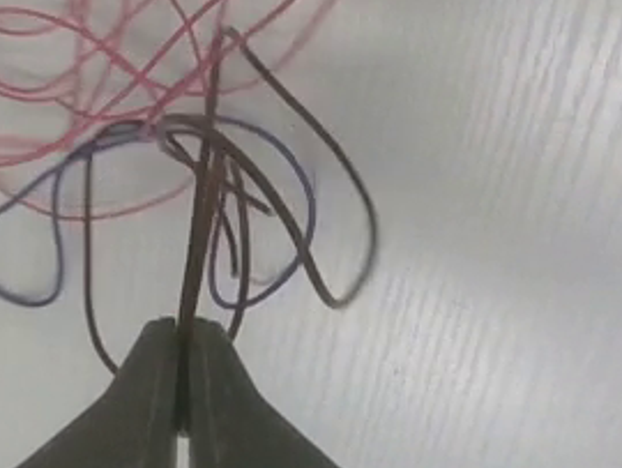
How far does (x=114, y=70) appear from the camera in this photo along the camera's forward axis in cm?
25.3

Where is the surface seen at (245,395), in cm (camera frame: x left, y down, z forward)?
(0.8, 1.9, 10.8)

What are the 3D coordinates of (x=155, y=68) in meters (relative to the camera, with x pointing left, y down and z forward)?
(0.044, -0.048, 0.252)

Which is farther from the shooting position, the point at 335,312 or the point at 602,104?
the point at 335,312

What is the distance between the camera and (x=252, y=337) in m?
0.268

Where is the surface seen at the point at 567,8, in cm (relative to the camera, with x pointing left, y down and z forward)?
(-6.4, -5.7, 23.8)

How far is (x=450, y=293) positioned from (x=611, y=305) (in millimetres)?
42

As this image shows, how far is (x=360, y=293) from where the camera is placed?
10.35 inches

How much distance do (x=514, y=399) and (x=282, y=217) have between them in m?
0.084

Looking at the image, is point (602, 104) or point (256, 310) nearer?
point (602, 104)

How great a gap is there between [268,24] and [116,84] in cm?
4.7

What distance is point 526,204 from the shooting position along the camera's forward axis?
0.252 metres

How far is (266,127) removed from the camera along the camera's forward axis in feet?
0.834

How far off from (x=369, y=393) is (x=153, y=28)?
0.402 ft

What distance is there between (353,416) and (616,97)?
0.114m

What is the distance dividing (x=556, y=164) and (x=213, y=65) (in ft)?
0.316

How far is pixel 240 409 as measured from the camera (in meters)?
0.103

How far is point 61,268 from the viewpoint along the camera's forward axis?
267 millimetres

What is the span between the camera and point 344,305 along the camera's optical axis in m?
0.264

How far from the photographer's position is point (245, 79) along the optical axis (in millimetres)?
252
